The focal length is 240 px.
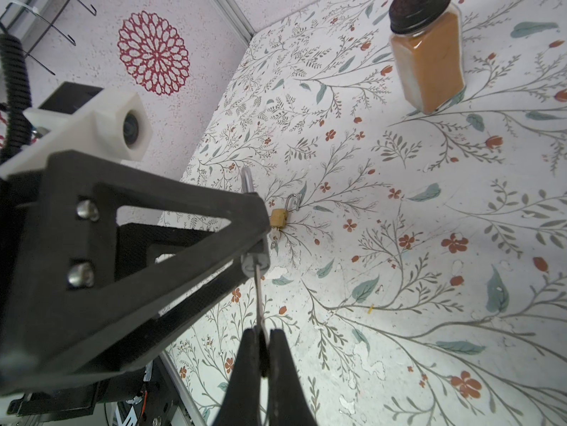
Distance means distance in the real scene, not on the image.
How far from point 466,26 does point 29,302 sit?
419mm

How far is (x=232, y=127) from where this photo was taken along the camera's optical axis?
524mm

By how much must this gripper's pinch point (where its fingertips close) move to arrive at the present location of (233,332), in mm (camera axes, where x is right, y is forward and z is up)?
(-58, 214, -98)

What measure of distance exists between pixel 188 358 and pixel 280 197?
256 mm

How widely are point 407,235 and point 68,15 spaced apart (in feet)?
2.29

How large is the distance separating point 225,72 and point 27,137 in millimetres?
687

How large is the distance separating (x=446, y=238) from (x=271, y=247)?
0.19m

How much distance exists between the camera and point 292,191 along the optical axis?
13.51 inches

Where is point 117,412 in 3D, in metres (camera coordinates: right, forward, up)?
(-0.273, 0.375, -0.306)

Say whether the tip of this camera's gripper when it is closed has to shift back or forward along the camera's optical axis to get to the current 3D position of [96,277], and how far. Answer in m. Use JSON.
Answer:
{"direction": "back", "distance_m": 0.025}

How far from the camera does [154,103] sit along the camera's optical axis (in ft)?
1.90

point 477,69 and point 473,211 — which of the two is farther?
point 477,69

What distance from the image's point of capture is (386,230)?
249 millimetres

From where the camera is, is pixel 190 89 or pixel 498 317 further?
pixel 190 89

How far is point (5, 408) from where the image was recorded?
0.738 ft

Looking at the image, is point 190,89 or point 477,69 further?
point 190,89

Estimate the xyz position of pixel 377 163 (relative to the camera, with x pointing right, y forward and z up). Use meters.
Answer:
(0.107, 0.284, 0.054)

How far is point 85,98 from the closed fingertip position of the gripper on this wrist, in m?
0.15

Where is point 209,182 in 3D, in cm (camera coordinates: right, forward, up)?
(-15.7, 49.1, 6.1)

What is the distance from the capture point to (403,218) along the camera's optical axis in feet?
0.80

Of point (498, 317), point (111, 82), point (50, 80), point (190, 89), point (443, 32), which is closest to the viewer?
point (498, 317)

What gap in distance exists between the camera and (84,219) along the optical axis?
0.07 metres

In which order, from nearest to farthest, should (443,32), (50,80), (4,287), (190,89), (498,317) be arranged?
1. (4,287)
2. (498,317)
3. (443,32)
4. (50,80)
5. (190,89)

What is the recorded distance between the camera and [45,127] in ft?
0.38

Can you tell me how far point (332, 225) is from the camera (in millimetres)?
286

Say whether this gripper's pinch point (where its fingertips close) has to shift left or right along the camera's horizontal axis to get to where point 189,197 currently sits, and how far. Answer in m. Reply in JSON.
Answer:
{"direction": "left", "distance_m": 0.029}

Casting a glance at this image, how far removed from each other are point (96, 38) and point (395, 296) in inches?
27.67
